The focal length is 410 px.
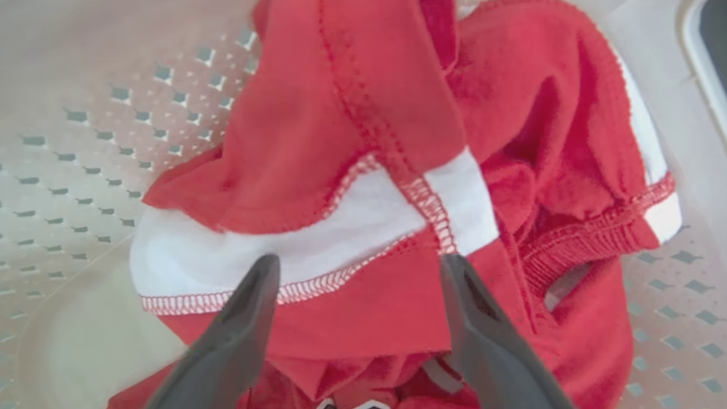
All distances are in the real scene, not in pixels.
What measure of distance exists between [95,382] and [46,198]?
9.8 cm

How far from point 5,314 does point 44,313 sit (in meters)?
0.015

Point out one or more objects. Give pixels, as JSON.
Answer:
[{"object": "red clothing", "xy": [358, 103]}]

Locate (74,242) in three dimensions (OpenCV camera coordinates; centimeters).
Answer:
(-12.5, 1.6, 16.8)

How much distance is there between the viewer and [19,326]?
0.164m

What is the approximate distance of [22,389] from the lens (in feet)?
0.540

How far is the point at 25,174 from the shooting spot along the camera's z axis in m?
0.126

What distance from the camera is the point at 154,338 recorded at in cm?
18.7

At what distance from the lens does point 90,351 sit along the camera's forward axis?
0.590ft

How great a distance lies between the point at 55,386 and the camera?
173mm

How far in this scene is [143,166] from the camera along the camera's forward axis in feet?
0.520

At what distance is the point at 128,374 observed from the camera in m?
0.184

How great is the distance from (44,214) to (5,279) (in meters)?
0.037

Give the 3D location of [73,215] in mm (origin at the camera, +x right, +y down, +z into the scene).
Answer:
(-118, 4, 159)
